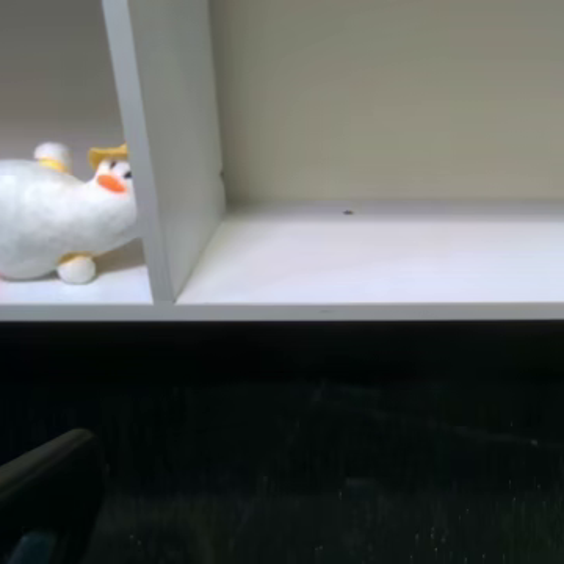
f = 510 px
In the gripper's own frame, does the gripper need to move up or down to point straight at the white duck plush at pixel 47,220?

It's down.

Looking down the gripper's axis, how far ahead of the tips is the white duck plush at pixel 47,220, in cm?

Estimated 21.9 cm.

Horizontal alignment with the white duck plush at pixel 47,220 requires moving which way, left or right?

I'm going with left.

